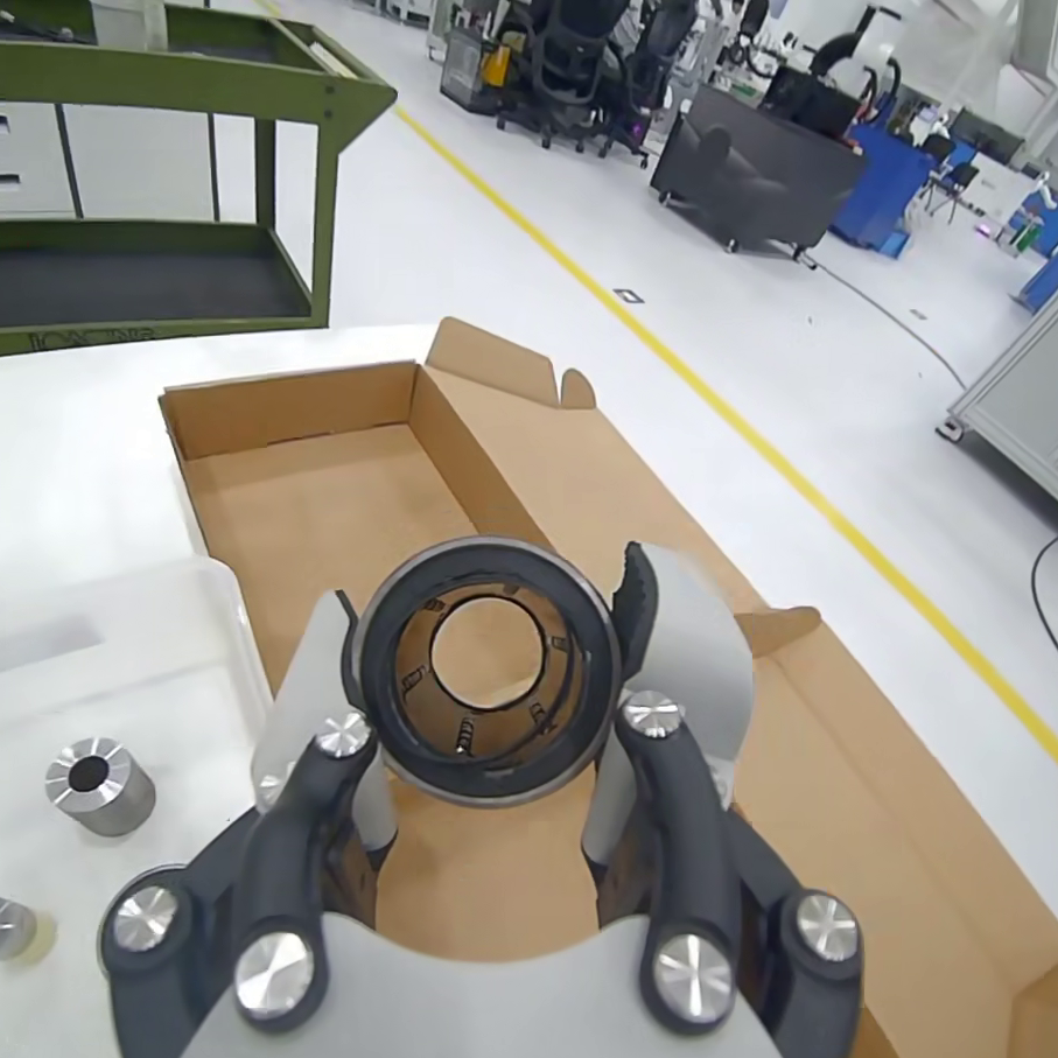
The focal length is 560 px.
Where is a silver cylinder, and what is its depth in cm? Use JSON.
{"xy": [95, 780], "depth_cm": 27.3}
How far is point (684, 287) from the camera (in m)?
2.635
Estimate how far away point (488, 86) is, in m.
3.422
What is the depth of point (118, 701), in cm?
33.8
